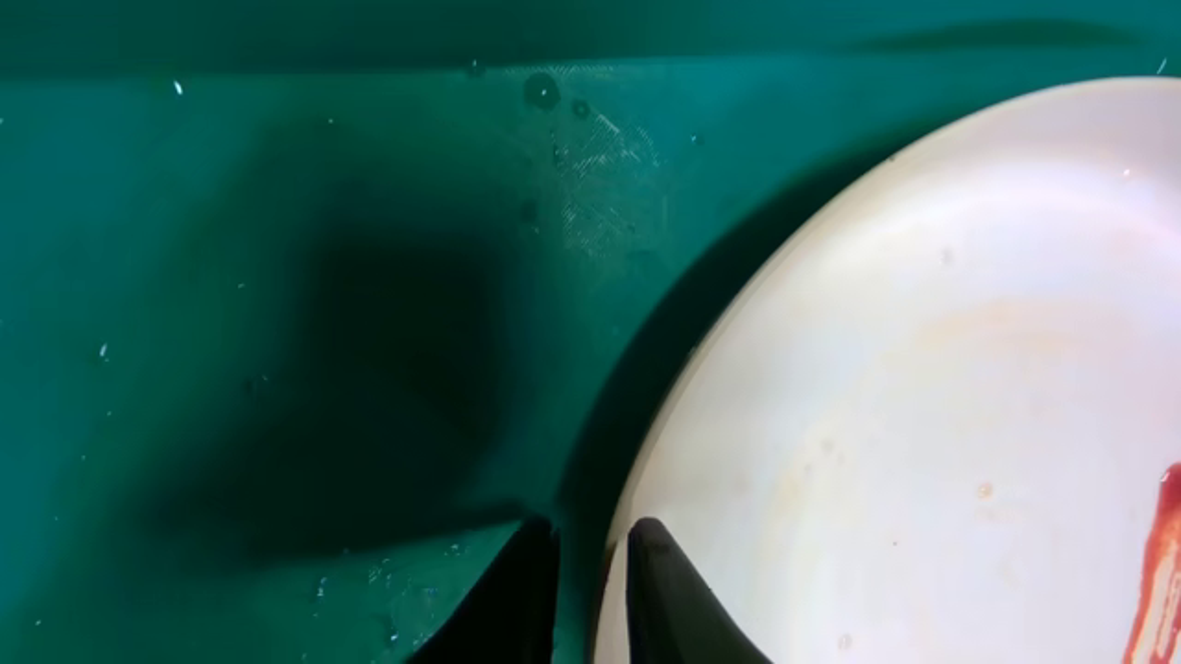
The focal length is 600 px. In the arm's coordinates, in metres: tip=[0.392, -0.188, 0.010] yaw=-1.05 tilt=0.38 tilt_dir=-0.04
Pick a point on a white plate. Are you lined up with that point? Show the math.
White plate: pixel (912, 445)
Going straight down, the gripper lands at: (577, 521)
Error right in the picture: about 0.064 m
Error up in the picture: about 0.011 m
Picture right, in the arm's axes = (cos(yaw), sin(yaw)) = (cos(-1.05), sin(-1.05)) = (0.498, -0.867)
Picture up, in the arm's axes = (-sin(yaw), cos(yaw)) = (0.867, 0.498)
Move = error right * picture right + error up * picture up = 0.064 * (0.498, -0.867) + 0.011 * (0.867, 0.498) = (0.041, -0.050) m
Goal = tip + move = (0.392, -0.188) + (0.041, -0.050) = (0.433, -0.238) m
Distance to move = sqrt(0.041^2 + (-0.050)^2) = 0.065 m
Lined up (within 0.02 m)? 0.065 >= 0.02, so no
